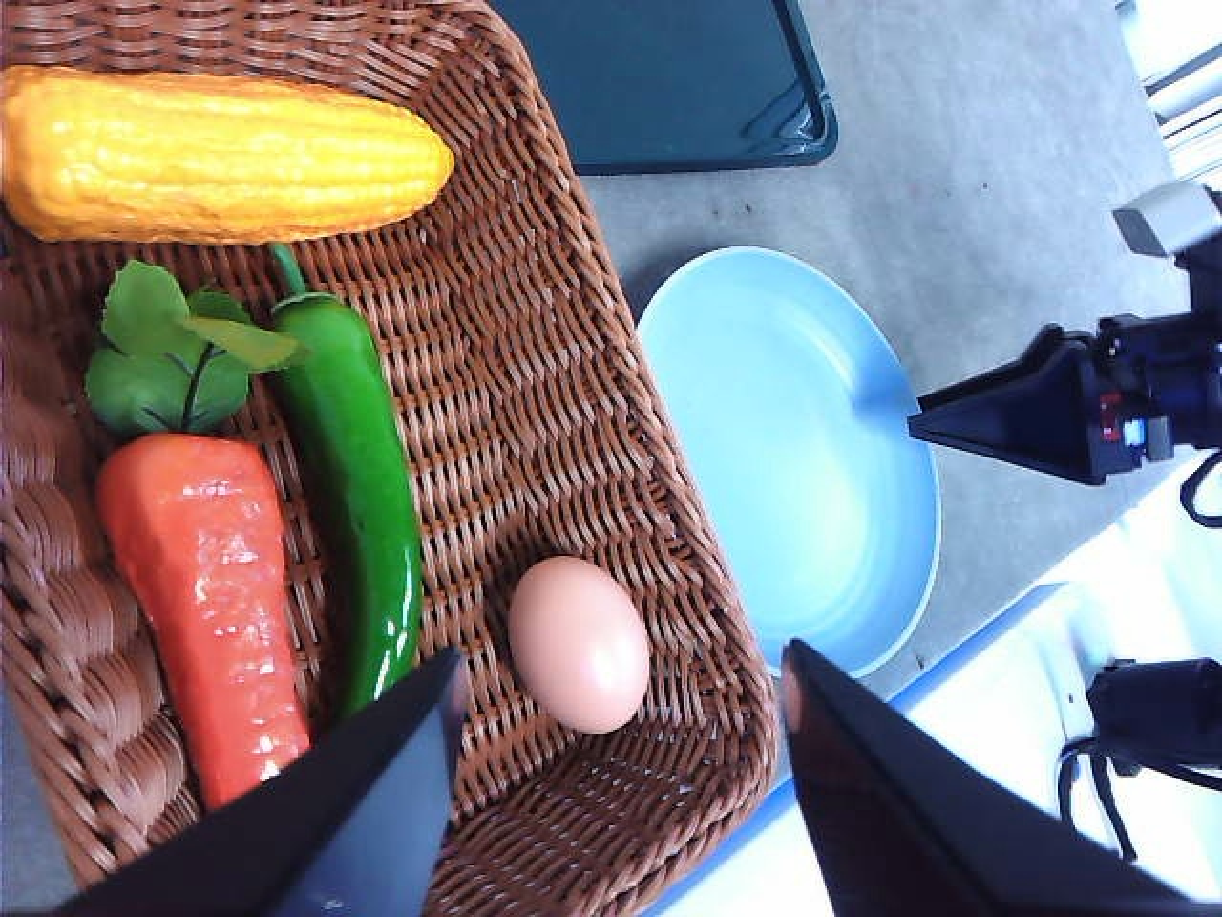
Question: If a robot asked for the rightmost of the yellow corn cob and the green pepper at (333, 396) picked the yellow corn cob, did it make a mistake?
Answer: Yes.

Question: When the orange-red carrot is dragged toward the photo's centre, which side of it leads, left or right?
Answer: Right.

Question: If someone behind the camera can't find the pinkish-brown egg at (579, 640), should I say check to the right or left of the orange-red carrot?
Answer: Right.

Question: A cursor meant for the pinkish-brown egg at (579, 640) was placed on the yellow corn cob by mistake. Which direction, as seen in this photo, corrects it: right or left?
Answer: Right.

